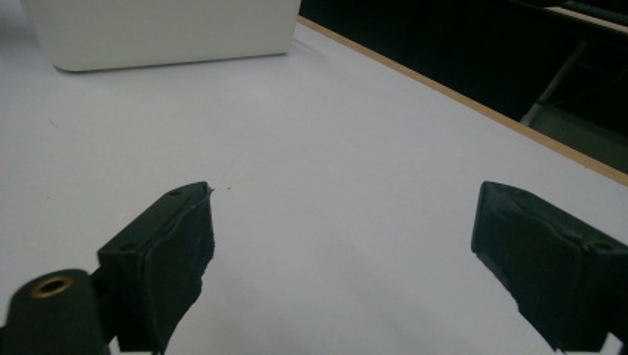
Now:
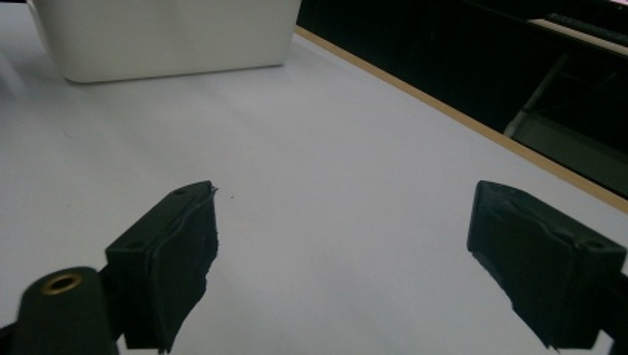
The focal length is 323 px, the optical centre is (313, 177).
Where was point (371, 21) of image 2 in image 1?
[378, 15]
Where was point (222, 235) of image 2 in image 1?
[218, 235]
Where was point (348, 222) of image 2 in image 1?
[357, 215]
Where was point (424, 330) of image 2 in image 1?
[445, 336]
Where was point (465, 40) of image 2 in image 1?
[476, 32]
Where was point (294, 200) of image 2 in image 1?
[297, 192]
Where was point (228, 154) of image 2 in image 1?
[227, 144]
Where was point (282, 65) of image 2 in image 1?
[286, 54]
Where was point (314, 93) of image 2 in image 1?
[320, 82]
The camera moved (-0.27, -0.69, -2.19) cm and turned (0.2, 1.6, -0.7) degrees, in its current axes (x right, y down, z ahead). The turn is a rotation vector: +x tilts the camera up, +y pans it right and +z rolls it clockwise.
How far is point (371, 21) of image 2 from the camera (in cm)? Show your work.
Same point in image 1: (378, 15)
Lens distortion: small
Corrected for the turn = (378, 15) rotated by (-0.2, -1.6, 0.7) degrees = (371, 18)
Disparity in y = 18 - 21 = -3 px, too small to triangulate
Depth by eye: about 151.8 cm
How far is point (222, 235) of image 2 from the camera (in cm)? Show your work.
Same point in image 1: (218, 235)
Lens distortion: small
Corrected for the turn = (218, 235) rotated by (-0.2, -1.6, 0.7) degrees = (207, 235)
Disparity in x = 207 - 222 = -15 px
Pixels from centre = 207 - 313 = -106 px
Depth = (focal length * move right - pixels from centre * move ahead) / disparity = (323 * (-0.27) - (-106) * (-2.19)) / (-15) = (-87.21 - 232.14) / (-15) = -319.35 / (-15) = 21.3 cm
